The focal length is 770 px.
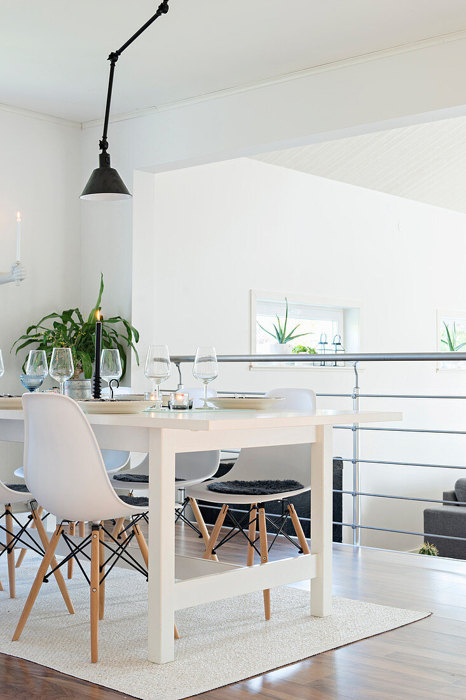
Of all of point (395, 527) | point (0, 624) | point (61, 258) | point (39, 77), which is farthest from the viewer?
point (395, 527)

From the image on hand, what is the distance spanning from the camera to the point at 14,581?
2.97 metres

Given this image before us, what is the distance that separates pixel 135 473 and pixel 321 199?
387cm

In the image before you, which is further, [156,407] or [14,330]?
[14,330]

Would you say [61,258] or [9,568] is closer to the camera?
[9,568]

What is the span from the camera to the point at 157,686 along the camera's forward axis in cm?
205

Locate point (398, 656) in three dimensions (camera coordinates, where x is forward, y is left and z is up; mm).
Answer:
(2326, -502, -926)

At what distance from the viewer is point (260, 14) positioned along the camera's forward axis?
11.6 ft

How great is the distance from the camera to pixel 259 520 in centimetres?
289

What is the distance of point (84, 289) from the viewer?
521 cm

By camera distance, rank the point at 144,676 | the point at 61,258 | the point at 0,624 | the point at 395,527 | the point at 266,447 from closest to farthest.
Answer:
the point at 144,676, the point at 0,624, the point at 266,447, the point at 61,258, the point at 395,527

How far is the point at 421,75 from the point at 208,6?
3.57 feet

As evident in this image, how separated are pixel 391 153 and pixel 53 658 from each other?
5549 millimetres

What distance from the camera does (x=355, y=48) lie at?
387cm

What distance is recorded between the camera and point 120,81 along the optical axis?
14.4ft

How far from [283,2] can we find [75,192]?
2239 millimetres

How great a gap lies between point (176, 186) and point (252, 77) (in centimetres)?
121

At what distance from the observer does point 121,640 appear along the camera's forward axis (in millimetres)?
2461

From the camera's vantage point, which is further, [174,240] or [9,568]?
[174,240]

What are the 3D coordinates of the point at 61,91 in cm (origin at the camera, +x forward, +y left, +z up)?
(459, 102, 154)

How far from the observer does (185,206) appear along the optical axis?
5375mm

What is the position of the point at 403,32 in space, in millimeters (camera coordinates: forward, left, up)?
(3672, -813, 1513)

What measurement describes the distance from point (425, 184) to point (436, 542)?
3464 mm
